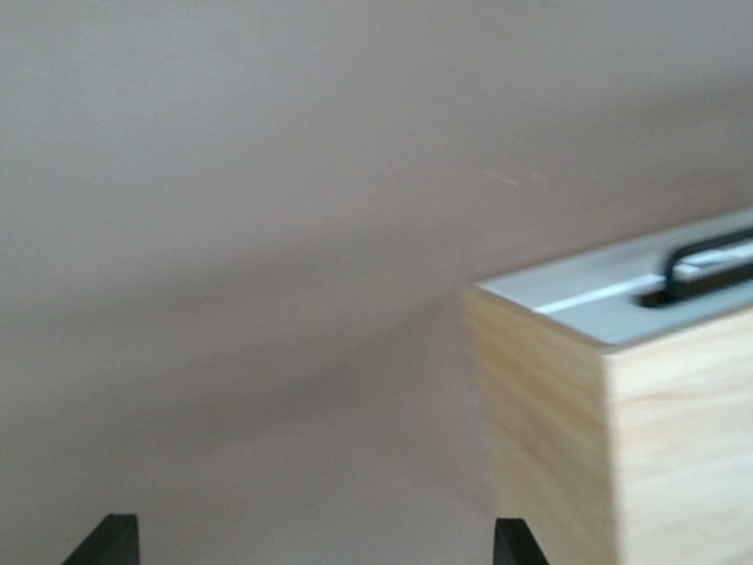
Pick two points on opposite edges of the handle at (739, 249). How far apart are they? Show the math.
Physical span ≈ 3.5 cm
Opposite edges: (734, 231), (748, 277)
Apparent span = √((748 − 734)² + (277 − 231)²) = 48 px
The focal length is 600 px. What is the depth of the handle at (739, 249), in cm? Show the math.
Depth = focal length × physical span / apparent span = 600 × 3.5 / 48 = 43.8 cm
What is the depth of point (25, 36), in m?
0.404
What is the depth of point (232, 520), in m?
0.531
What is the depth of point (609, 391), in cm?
37.6
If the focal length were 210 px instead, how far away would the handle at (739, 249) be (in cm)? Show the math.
Depth = focal length × physical span / apparent span = 210 × 3.5 / 48 = 15.3 cm
